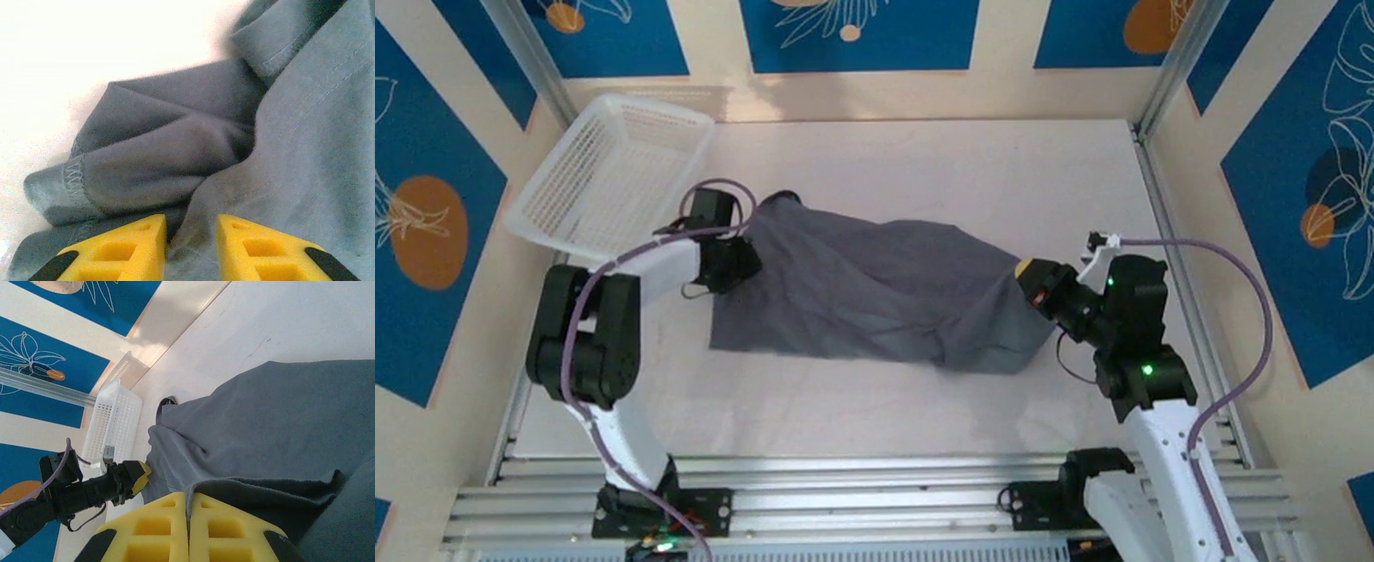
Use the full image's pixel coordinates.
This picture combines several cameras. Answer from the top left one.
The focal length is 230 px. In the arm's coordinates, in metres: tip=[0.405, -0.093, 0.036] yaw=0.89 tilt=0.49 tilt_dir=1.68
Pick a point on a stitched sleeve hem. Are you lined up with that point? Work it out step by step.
Stitched sleeve hem: at (76, 181)
Going straight down, the gripper lands at: (191, 225)
Gap right in the picture ~ -0.042 m
Gap up in the picture ~ 0.022 m
Picture right, in the arm's axes = (cos(yaw), sin(yaw)) = (cos(0.89), sin(0.89)) = (0.629, 0.777)
Picture up, in the arm's axes = (-sin(yaw), cos(yaw)) = (-0.777, 0.629)
Move = gap right * picture right + gap up * picture up = -0.042 * (0.629, 0.777) + 0.022 * (-0.777, 0.629) = (-0.044, -0.019) m
Goal = tip + move = (0.405, -0.093) + (-0.044, -0.019) = (0.361, -0.112) m
Distance to move = sqrt((-0.044)**2 + (-0.019)**2) = 0.048 m
Lined up (within 0.02 m)? 0.048 >= 0.02, so no
